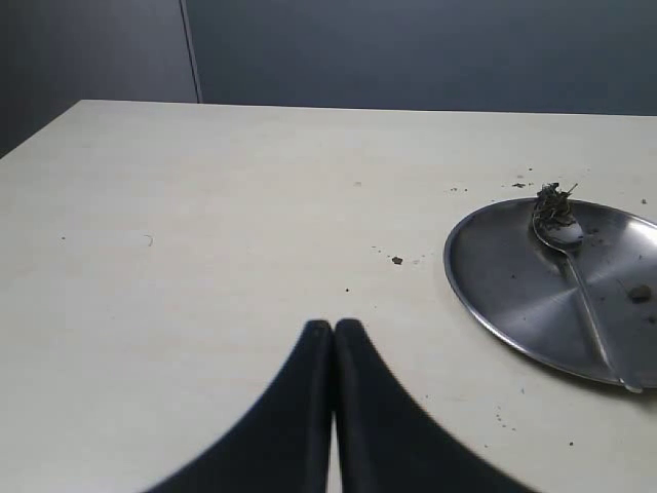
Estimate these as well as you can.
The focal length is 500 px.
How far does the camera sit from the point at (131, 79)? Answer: 39.7 inches
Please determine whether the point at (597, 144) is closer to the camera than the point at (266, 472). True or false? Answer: false
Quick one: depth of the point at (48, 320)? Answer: 14.2 inches
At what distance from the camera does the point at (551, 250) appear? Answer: 16.3 inches
